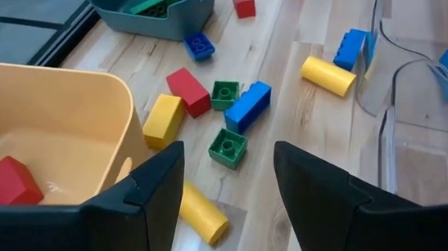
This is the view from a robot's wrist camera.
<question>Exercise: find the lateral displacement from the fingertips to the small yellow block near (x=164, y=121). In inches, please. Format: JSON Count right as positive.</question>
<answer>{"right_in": -2.3}</answer>
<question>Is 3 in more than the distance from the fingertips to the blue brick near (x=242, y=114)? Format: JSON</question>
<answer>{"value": false}</answer>
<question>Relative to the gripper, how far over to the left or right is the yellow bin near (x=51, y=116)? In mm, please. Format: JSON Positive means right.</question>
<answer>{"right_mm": -195}</answer>
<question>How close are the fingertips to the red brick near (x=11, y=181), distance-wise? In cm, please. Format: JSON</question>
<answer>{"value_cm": 29.2}</answer>
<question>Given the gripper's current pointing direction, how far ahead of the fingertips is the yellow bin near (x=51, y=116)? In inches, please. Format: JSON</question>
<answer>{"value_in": 7.8}</answer>
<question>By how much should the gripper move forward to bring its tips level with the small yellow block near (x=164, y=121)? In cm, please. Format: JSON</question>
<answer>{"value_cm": 19.3}</answer>
